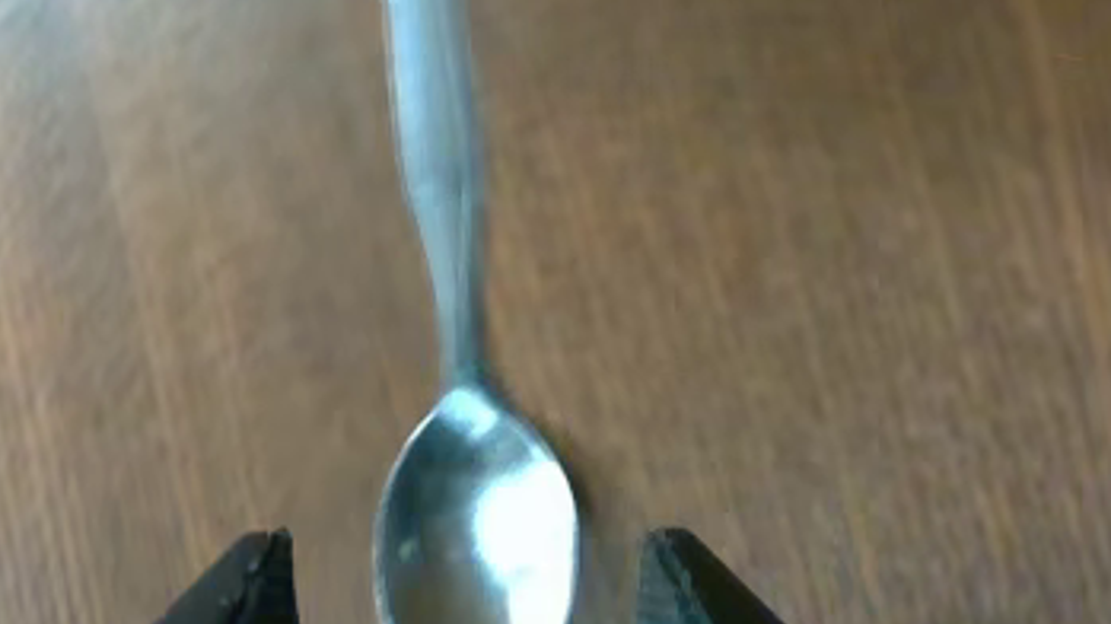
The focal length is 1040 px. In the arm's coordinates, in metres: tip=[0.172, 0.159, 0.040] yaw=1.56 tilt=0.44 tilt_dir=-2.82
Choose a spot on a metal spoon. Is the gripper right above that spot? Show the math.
Metal spoon: pixel (475, 526)
Going straight down, the gripper lands at: (522, 450)
Gap right in the picture ≈ -0.006 m
Gap up in the picture ≈ -0.010 m
Picture right, in the arm's axes = (cos(yaw), sin(yaw)) = (cos(1.56), sin(1.56)) = (0.011, 1.000)
Picture up, in the arm's axes = (-sin(yaw), cos(yaw)) = (-1.000, 0.011)
Move = gap right · picture right + gap up · picture up = -0.006 · (0.011, 1.000) + (-0.010) · (-1.000, 0.011) = (0.010, -0.006) m
Goal = tip + move = (0.172, 0.159) + (0.010, -0.006) = (0.182, 0.153) m
Length of the move = √(0.010² + (-0.006)²) = 0.012 m
Lined up (within 0.02 m)? 0.012 < 0.02, so yes
